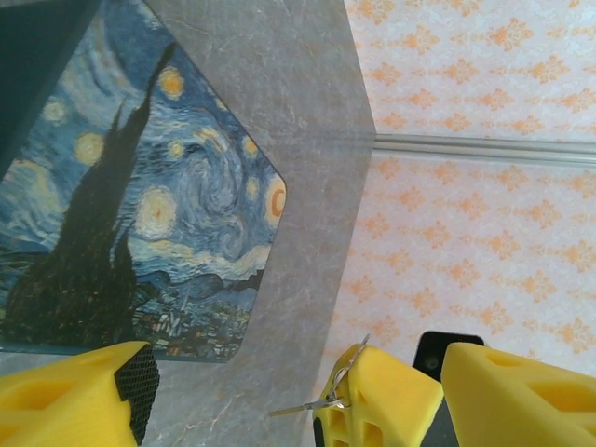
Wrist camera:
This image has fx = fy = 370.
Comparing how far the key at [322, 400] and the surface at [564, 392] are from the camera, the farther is the key at [322, 400].
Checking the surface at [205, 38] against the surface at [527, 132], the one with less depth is the surface at [205, 38].
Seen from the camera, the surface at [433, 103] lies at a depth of 70.0 cm.
